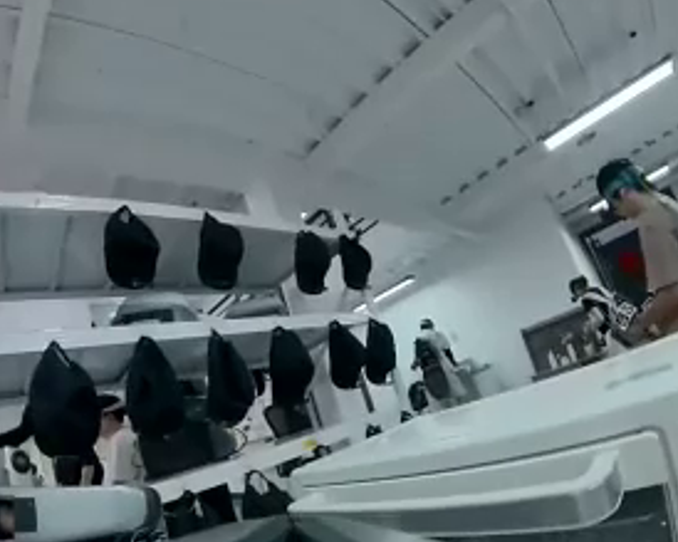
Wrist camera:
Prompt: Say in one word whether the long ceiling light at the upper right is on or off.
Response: On

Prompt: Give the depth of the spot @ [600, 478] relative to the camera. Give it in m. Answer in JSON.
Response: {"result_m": 0.15}

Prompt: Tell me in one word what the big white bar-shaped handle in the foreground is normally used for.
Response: Pulling

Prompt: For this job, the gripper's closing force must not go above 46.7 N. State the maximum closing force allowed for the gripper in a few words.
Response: 46.7 N at most

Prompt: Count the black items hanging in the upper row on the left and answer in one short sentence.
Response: There are four black items hanging in the upper row.

